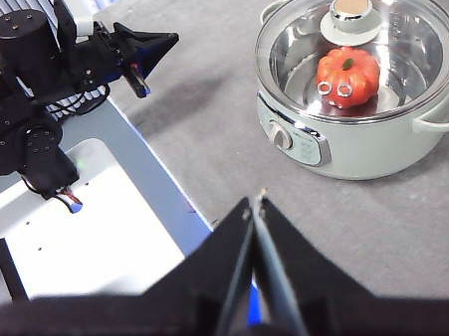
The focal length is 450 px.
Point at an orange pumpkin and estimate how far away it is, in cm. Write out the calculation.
Location: (347, 79)
Opposite edges: (317, 77), (378, 77)
Apparent span = 378 − 317 = 61 px
Actual span ≈ 7.6 cm
Depth = focal length × actual span / apparent span = 450 × 7.6 / 61 = 56.1 cm
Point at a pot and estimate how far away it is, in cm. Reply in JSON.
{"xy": [369, 140], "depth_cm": 48.8}
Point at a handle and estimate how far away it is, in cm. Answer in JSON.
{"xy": [420, 125], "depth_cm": 47.4}
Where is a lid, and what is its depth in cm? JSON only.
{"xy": [422, 46], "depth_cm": 57.2}
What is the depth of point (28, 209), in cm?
63.3
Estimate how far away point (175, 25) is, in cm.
83.7
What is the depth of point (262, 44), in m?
0.58
